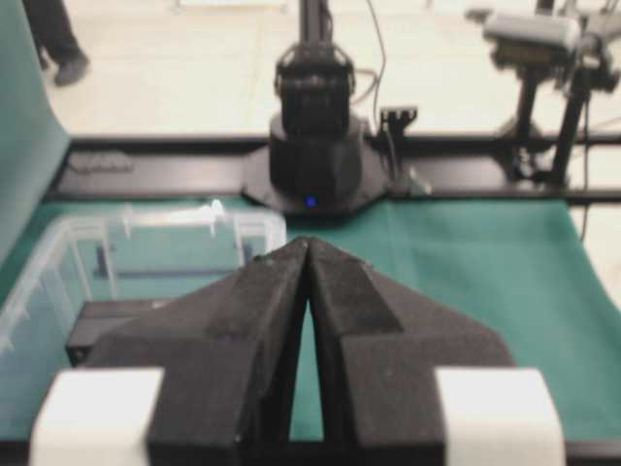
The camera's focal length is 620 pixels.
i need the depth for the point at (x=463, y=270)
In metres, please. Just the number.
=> 0.63
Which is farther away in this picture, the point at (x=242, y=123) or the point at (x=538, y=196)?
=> point at (x=242, y=123)
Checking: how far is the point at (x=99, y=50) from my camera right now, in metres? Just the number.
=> 2.77
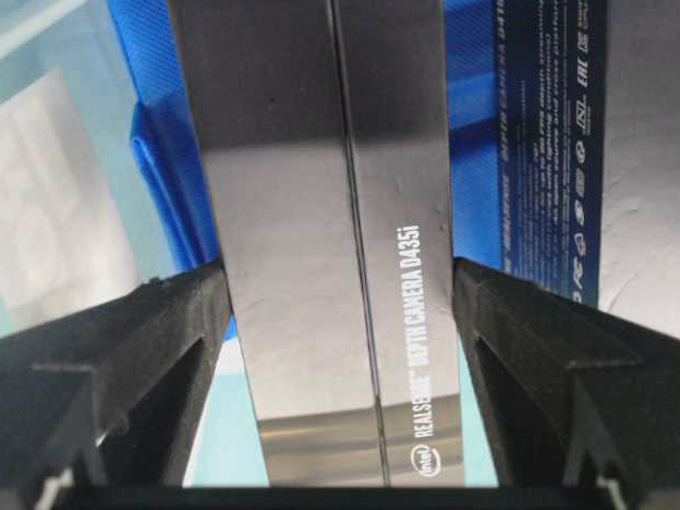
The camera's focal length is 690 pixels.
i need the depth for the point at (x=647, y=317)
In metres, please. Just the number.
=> 0.16
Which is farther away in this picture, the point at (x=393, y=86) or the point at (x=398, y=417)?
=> point at (x=398, y=417)
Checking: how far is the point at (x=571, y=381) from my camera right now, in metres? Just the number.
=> 0.10
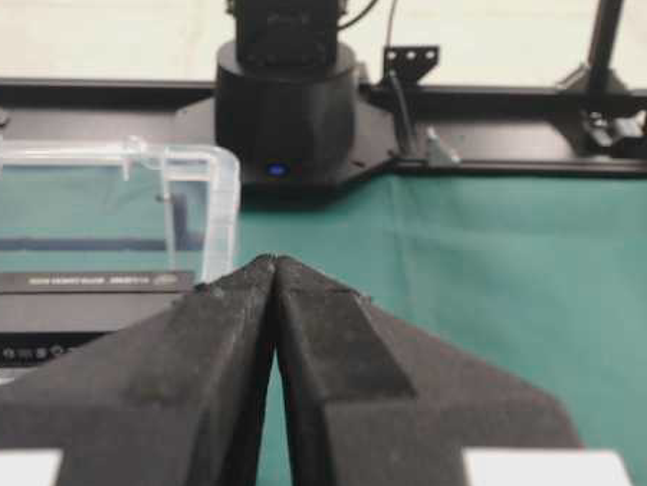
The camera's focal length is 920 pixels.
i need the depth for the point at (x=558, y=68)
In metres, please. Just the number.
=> 2.30
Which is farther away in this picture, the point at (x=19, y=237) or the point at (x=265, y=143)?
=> point at (x=265, y=143)
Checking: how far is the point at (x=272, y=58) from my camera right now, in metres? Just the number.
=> 0.67
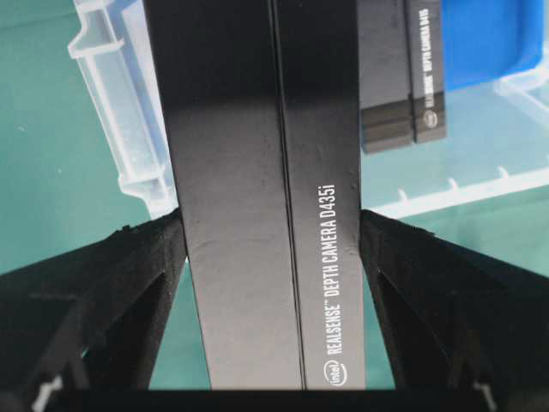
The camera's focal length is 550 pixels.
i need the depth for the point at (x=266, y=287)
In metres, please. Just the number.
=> 0.16
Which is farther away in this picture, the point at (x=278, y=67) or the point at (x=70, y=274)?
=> point at (x=278, y=67)
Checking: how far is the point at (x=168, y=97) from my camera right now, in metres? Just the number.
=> 0.14
